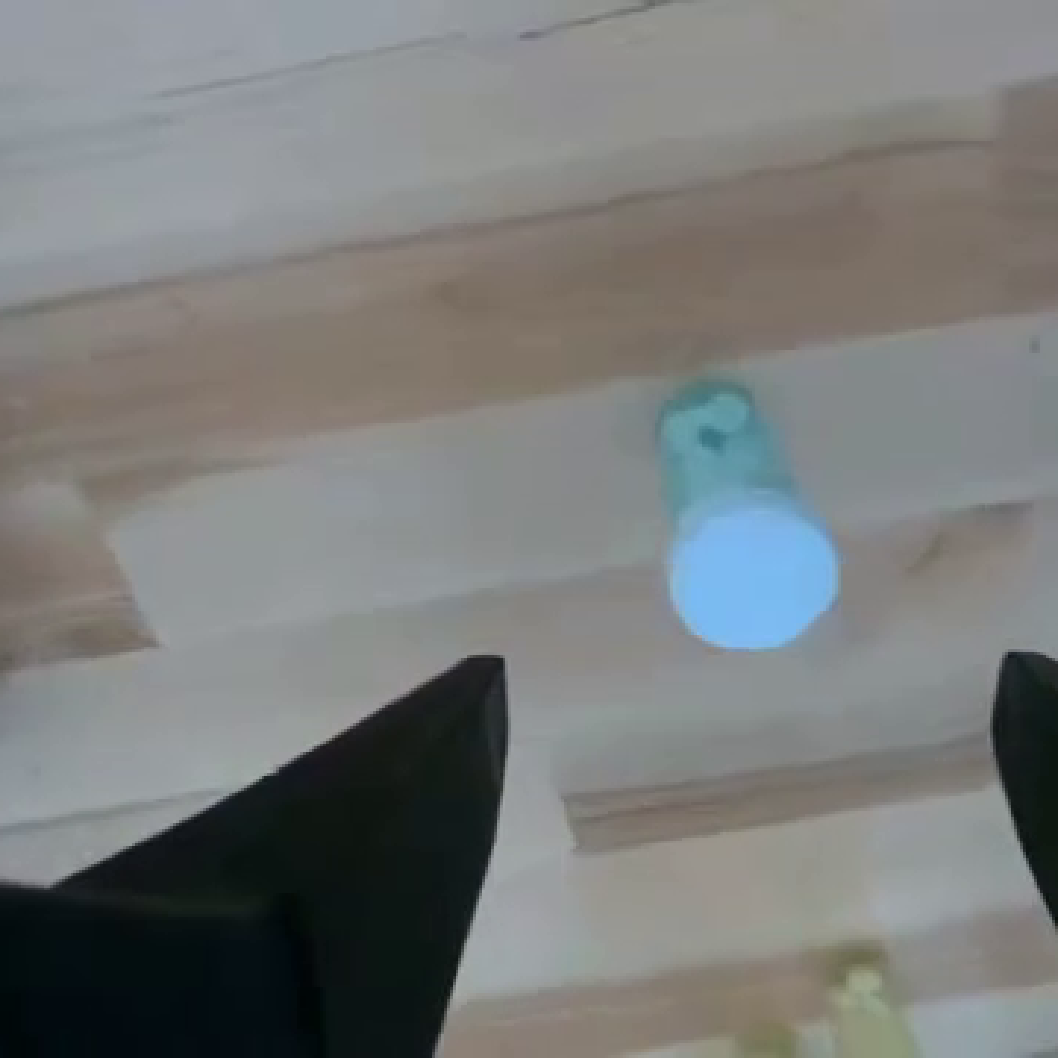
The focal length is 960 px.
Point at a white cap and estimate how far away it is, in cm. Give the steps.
Pixel: (750, 553)
Edge pixels: (672, 585), (834, 558)
Apparent span = √((834 - 672)² + (585 - 558)²) = 164 px
True span ≈ 2.6 cm
Depth = focal length × true span / apparent span = 960 × 2.6 / 164 = 15.2 cm
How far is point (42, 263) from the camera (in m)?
0.17
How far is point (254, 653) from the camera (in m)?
0.22
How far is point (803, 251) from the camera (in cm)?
19.0
